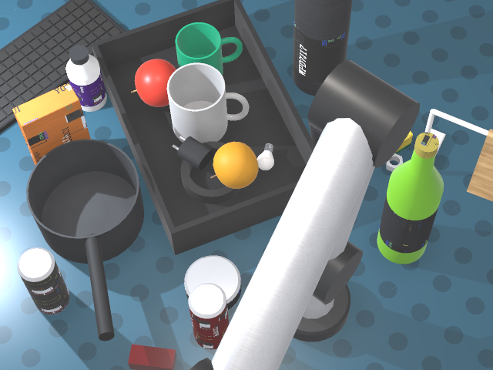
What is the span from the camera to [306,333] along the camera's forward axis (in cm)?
150.1

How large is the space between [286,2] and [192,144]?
1.190ft

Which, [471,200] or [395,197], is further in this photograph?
[471,200]

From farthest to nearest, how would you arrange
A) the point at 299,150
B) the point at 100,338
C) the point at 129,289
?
the point at 299,150 → the point at 129,289 → the point at 100,338

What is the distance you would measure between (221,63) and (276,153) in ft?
0.597

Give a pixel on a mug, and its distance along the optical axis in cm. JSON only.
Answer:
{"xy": [199, 94], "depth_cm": 171.1}

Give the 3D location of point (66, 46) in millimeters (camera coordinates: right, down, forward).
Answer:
(-309, -238, 1775)

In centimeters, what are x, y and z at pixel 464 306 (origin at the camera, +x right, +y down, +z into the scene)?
(32.8, 18.2, 155.1)

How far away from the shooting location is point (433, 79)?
5.732 ft

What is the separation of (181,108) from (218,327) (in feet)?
1.167

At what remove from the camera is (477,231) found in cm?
161.0

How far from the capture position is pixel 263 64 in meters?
1.703

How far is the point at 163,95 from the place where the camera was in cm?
167.4

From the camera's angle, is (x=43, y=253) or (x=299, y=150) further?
(x=299, y=150)

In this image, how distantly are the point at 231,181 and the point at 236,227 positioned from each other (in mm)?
78

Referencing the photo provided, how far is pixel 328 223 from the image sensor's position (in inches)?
43.95

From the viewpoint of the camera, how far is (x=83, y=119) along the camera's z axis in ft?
5.201

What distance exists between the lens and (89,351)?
1.529 meters
